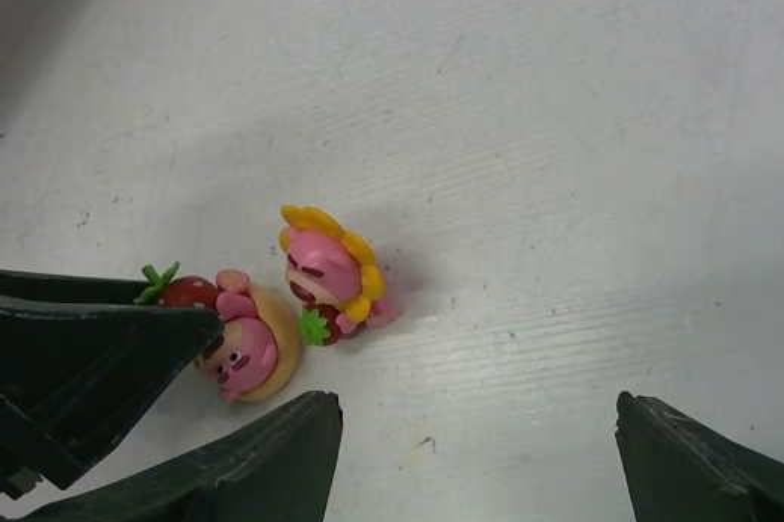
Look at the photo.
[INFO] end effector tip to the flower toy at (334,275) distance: 0.113 meters
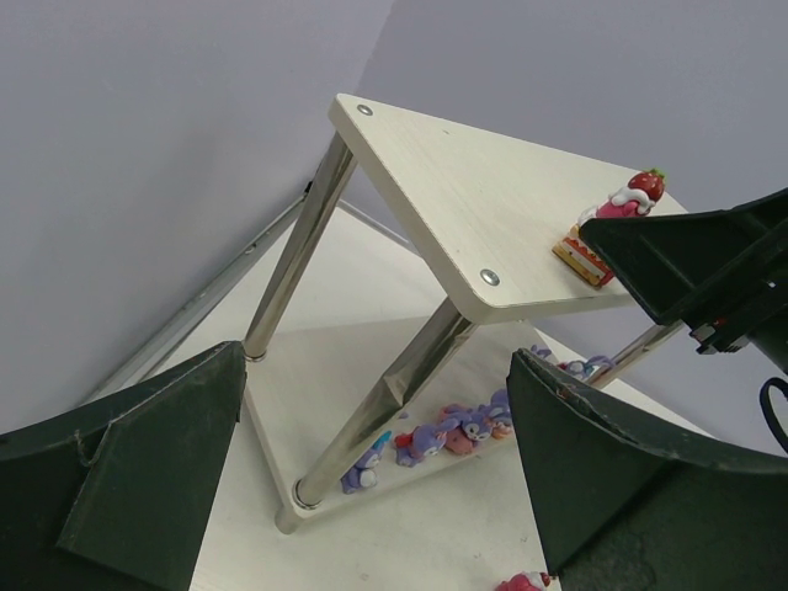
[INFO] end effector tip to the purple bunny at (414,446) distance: 0.354 meters
